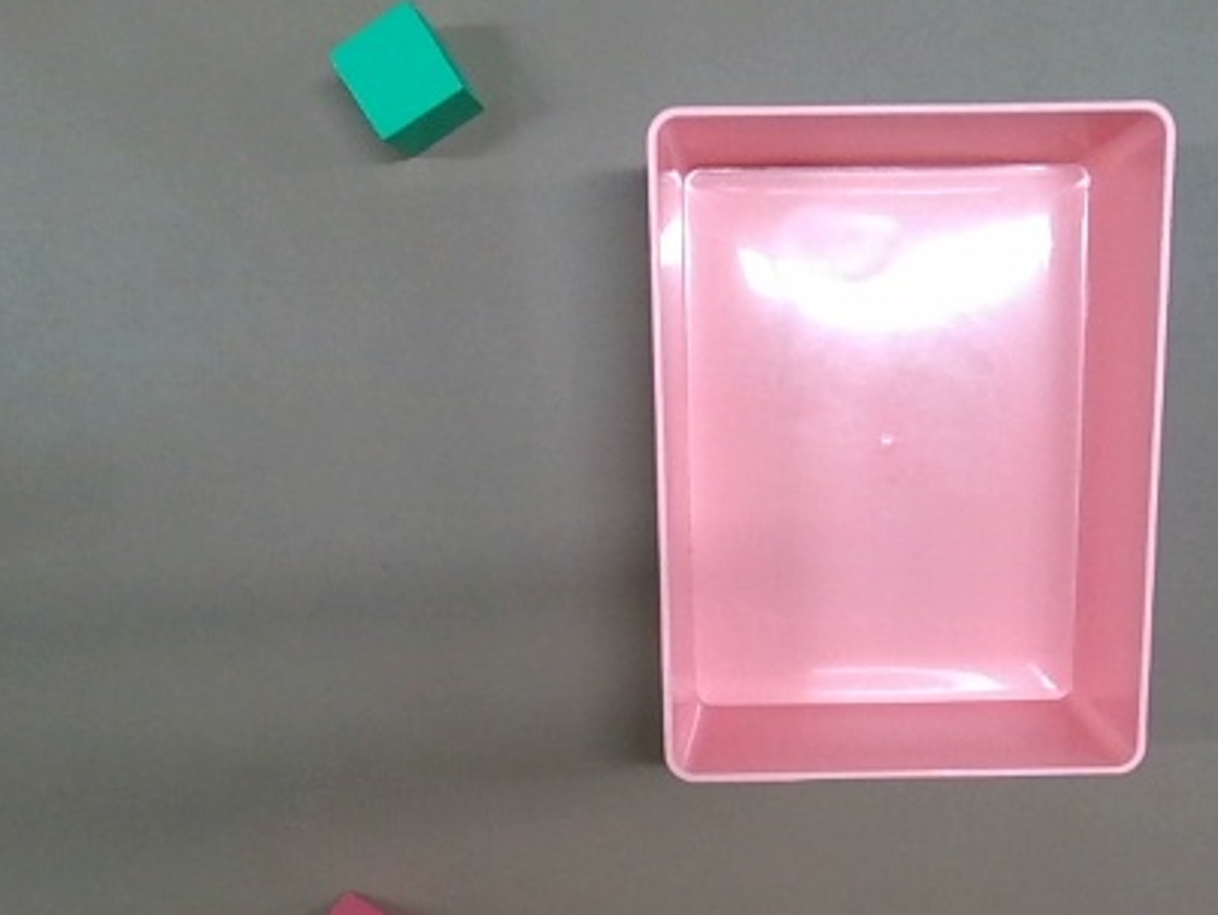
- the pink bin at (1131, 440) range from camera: 23.2 inches
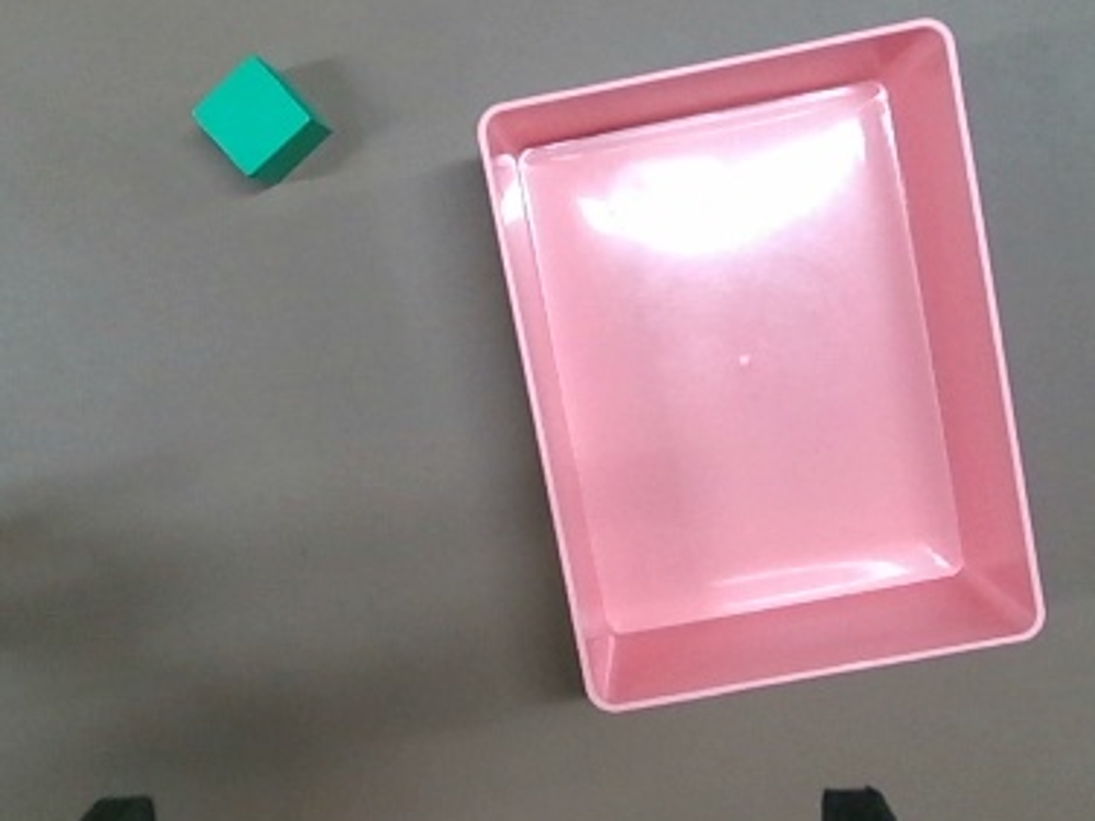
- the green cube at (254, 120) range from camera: 24.4 inches
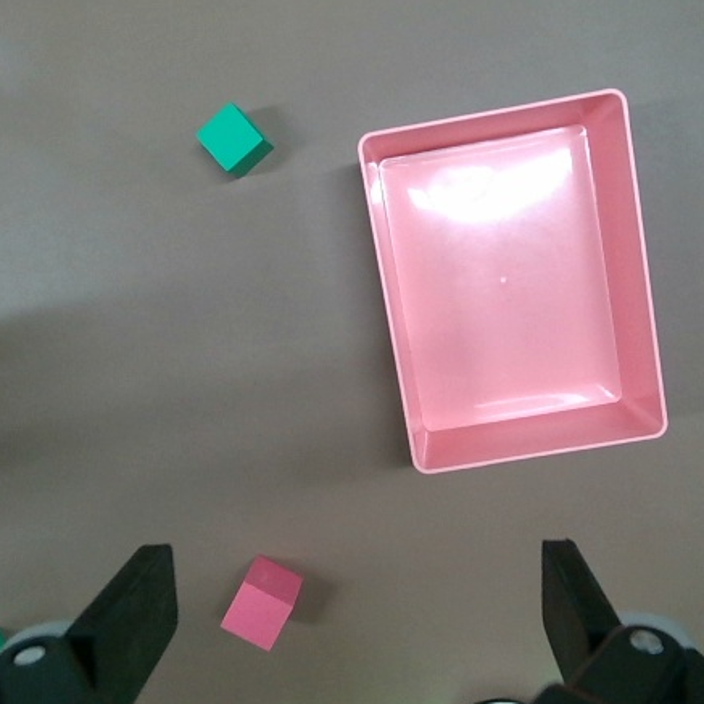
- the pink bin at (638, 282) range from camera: 23.0 inches
